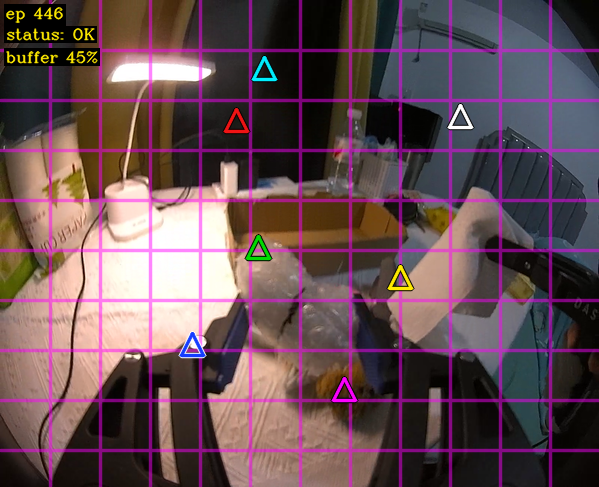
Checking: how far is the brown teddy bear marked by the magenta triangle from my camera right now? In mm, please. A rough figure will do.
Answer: 161
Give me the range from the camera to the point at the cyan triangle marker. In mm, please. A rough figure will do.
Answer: 763
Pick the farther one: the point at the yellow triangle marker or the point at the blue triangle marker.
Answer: point at the yellow triangle marker
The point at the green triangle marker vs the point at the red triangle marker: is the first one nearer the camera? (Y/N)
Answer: Y
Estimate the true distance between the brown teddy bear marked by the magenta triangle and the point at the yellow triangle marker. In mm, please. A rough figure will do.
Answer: 237
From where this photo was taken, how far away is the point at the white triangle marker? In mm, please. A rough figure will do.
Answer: 1471
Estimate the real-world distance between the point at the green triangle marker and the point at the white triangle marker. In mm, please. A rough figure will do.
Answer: 2333
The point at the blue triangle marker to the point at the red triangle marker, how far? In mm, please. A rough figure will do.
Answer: 940
